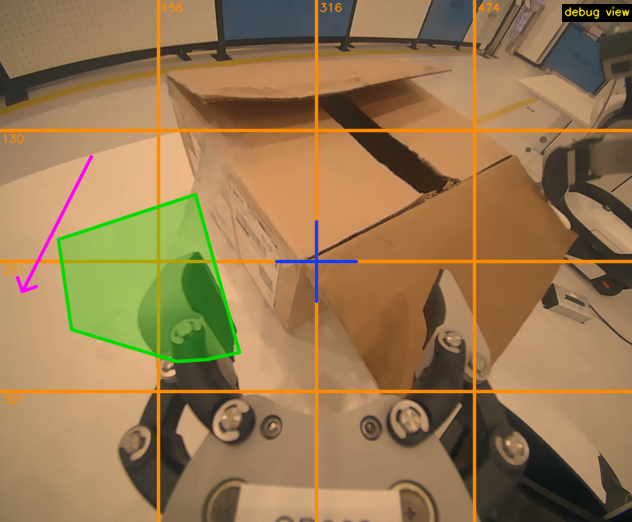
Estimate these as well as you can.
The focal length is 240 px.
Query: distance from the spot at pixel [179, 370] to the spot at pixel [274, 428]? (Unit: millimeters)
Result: About 34 mm
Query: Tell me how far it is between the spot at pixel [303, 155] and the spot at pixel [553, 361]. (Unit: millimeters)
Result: About 1510 mm
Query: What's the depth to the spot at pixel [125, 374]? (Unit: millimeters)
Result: About 221 mm
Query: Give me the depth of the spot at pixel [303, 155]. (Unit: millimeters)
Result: About 183 mm
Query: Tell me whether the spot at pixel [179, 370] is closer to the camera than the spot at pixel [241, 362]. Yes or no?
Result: Yes
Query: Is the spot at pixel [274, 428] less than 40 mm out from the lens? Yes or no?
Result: No
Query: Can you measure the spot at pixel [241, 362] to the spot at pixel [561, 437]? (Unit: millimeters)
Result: About 1406 mm
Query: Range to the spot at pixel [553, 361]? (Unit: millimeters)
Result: About 1038 mm
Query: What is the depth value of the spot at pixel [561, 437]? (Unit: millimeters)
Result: About 867 mm
